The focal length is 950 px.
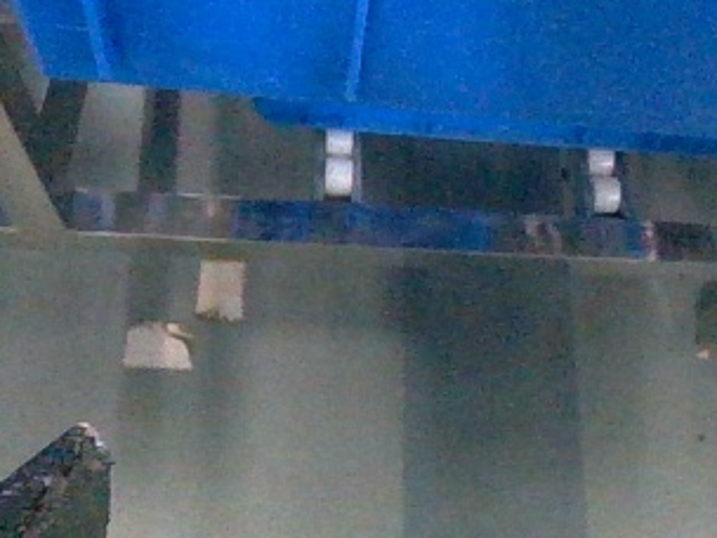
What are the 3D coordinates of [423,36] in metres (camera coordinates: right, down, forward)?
(0.017, -0.062, 0.250)

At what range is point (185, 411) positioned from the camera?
3.123ft

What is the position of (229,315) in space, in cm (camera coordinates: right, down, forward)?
(-13.3, 4.8, 99.9)

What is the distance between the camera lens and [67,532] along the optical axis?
92mm

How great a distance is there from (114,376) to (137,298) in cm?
8.6

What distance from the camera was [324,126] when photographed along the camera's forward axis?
775 mm

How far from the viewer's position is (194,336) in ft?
3.230

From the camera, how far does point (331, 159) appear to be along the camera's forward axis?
0.776 metres

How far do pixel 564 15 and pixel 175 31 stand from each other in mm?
102

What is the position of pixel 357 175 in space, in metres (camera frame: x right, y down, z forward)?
(-0.001, -0.076, 0.775)

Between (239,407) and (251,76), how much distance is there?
72.3cm

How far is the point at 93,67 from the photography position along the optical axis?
0.268 meters

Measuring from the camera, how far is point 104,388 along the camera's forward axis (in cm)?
95.3

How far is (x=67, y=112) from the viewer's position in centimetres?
73.1

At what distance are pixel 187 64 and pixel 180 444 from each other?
724mm

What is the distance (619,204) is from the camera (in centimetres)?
78.9
